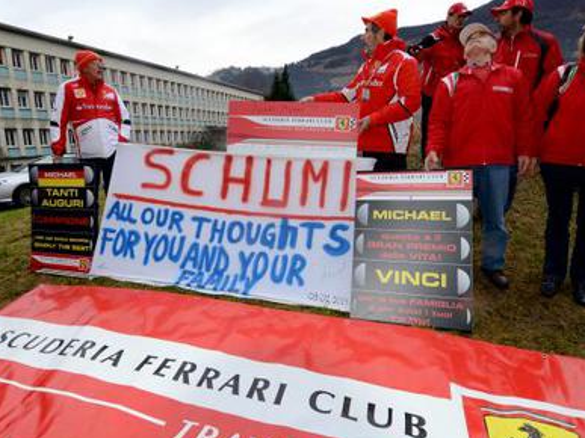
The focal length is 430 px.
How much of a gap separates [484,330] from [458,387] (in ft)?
3.03

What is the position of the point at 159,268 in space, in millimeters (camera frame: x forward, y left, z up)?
(3670, 1174, -433)

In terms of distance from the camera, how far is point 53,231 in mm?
3998

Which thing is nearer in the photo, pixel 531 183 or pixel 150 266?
pixel 150 266

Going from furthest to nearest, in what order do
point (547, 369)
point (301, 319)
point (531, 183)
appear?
point (531, 183) → point (301, 319) → point (547, 369)

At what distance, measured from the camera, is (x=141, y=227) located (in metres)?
3.82

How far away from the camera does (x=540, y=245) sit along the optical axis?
4.67 m

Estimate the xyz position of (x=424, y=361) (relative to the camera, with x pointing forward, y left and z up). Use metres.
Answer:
(2.41, -0.73, -0.80)

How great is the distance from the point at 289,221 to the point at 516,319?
181cm

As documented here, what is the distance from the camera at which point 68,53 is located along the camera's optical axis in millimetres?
40040

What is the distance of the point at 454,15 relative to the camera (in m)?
4.66

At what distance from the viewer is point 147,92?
2151 inches

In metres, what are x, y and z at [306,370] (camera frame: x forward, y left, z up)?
(2.28, -0.07, -0.82)

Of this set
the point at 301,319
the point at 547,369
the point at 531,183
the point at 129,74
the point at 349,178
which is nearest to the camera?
the point at 547,369

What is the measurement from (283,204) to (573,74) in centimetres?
231

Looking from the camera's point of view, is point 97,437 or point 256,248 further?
point 256,248

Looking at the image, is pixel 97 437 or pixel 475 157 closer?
pixel 97 437

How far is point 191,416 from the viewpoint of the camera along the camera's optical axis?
77.1 inches

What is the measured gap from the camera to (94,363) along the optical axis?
2.35 metres

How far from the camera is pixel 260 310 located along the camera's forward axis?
3.04m

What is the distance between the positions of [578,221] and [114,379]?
3474 mm

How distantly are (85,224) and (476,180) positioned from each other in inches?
136

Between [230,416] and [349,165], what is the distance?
216 centimetres
